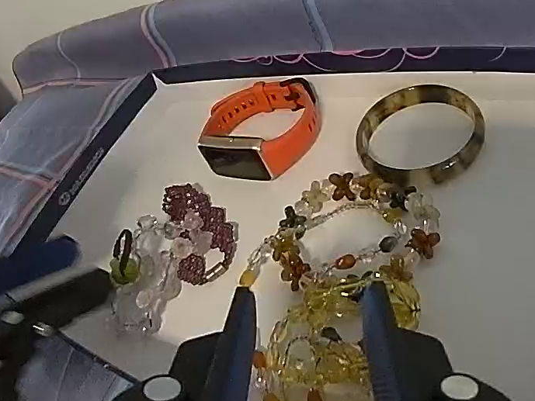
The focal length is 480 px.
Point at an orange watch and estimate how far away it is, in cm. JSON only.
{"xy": [262, 159], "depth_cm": 23.1}
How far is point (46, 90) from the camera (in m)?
0.488
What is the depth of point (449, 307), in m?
0.165
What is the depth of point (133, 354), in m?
0.202
